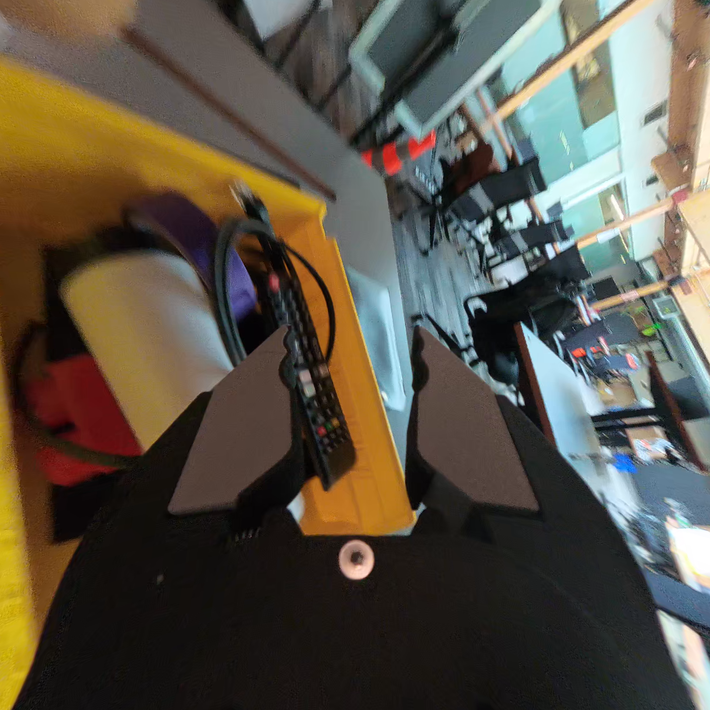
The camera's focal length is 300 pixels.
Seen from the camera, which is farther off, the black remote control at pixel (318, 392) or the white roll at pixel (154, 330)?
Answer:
The black remote control.
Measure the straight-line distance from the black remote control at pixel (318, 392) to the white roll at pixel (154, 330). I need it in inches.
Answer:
4.6 in.
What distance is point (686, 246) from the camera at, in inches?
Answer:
194.4 in.
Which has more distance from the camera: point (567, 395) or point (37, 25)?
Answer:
Point (567, 395).
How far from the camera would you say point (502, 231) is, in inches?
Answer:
129.1 in.
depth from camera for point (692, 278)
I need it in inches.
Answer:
191.1 in.
